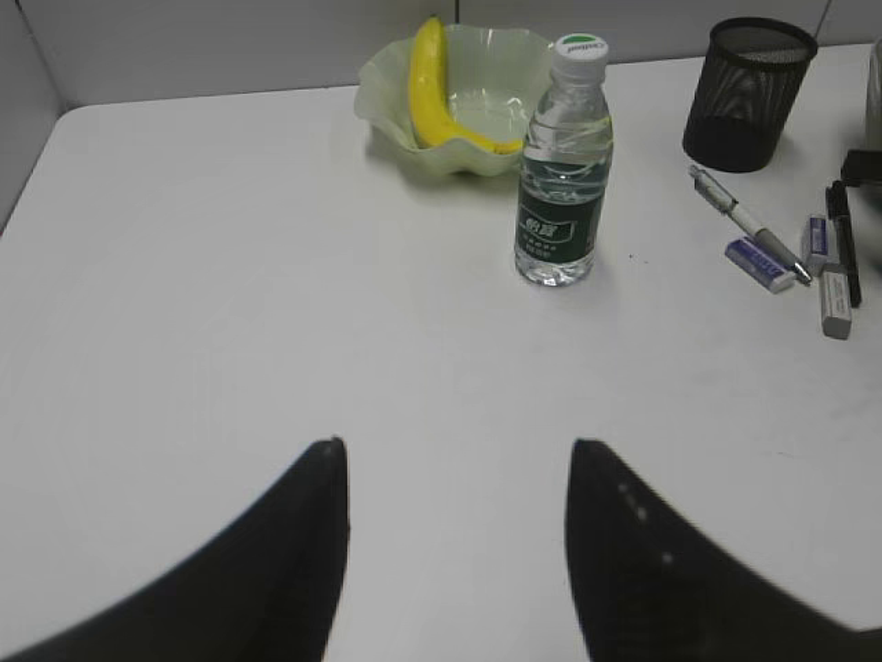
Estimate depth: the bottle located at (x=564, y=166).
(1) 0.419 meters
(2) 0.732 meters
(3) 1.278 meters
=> 1
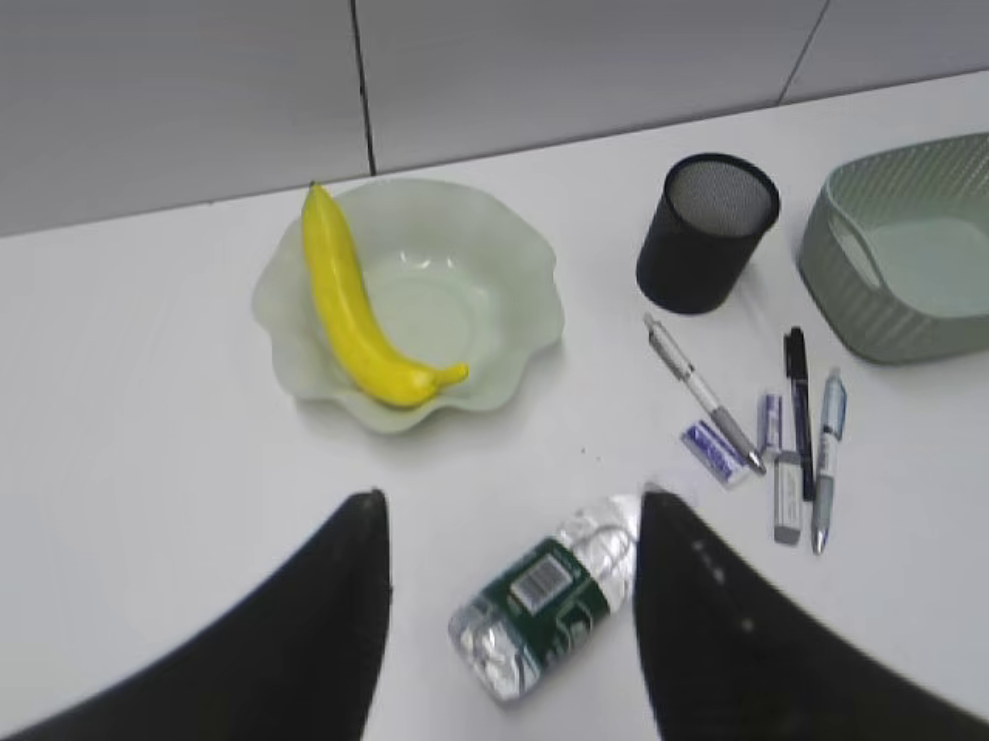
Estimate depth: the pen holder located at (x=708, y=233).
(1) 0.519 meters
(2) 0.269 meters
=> 1
